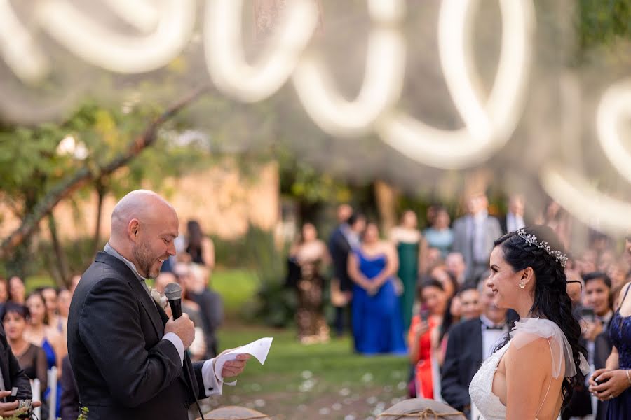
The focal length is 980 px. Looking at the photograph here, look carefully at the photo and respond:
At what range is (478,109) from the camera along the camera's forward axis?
35.2ft

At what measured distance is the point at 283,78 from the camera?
34.7 feet

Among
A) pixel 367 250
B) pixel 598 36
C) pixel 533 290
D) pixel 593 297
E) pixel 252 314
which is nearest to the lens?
pixel 533 290

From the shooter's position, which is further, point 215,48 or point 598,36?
point 598,36

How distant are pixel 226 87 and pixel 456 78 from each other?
2.52 m

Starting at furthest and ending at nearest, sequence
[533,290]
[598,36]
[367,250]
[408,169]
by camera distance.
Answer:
[408,169]
[367,250]
[598,36]
[533,290]

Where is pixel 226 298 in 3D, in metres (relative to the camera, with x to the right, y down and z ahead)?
(-2.40, 2.38, 26.30)

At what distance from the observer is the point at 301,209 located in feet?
105

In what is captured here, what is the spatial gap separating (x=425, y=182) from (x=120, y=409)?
19.9 metres

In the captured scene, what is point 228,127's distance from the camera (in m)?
13.2

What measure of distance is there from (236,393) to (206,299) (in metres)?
1.50

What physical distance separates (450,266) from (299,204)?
22.7 meters

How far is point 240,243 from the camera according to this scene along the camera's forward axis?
2062 centimetres

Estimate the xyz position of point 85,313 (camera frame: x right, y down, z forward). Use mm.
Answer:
(-924, 415, 3936)

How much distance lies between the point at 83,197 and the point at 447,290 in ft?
18.6

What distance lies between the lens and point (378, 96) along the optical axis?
34.9ft

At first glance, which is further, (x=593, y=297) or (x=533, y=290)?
(x=593, y=297)

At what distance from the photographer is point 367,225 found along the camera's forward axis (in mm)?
15297

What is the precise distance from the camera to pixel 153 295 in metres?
4.30

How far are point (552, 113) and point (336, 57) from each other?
5.15 meters

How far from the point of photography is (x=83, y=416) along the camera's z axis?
3.86 metres

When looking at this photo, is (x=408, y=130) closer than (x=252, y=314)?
Yes

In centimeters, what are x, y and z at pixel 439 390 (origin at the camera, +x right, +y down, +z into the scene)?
(93, 135, 736)
